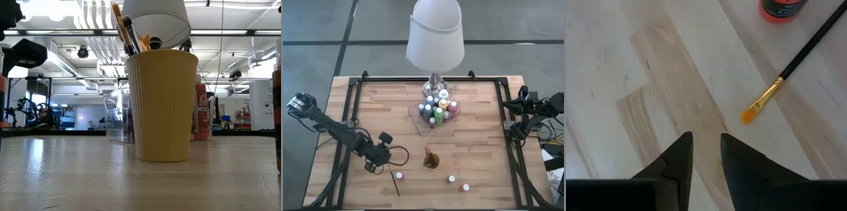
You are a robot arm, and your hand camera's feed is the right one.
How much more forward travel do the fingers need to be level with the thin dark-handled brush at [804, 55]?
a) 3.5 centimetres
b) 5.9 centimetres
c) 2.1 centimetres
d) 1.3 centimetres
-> b
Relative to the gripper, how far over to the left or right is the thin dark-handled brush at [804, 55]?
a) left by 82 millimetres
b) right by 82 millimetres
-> b
